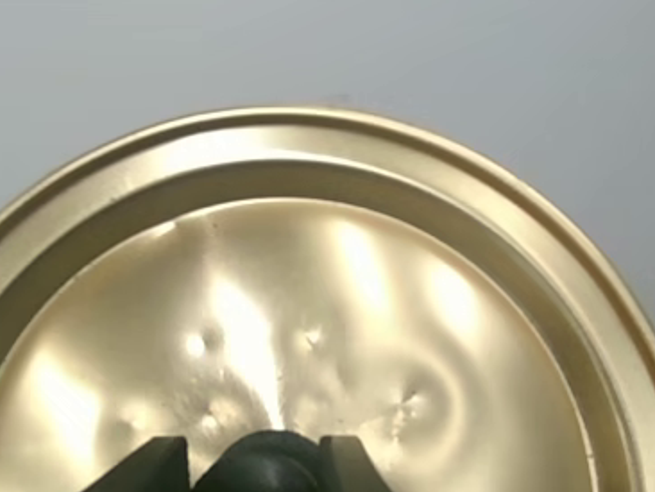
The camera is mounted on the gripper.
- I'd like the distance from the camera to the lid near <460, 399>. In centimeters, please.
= 14.6
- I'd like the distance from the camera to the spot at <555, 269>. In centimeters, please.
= 14.2
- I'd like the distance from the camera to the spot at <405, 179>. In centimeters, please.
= 14.9
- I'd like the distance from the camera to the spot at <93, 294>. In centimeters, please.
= 15.5
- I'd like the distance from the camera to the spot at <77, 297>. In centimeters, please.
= 15.5
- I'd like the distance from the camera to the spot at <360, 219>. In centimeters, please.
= 15.7
